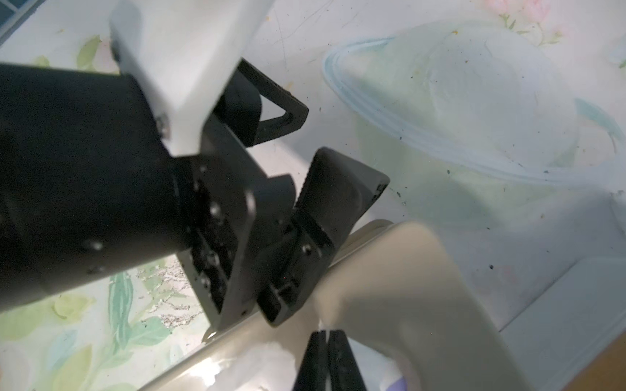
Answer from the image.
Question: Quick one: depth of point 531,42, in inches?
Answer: around 9.2 inches

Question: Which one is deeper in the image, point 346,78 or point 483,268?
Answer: point 346,78

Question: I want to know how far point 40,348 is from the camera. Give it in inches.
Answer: around 8.7 inches

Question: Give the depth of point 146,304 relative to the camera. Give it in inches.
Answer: around 8.6 inches

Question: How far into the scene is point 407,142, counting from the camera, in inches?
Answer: around 8.8 inches

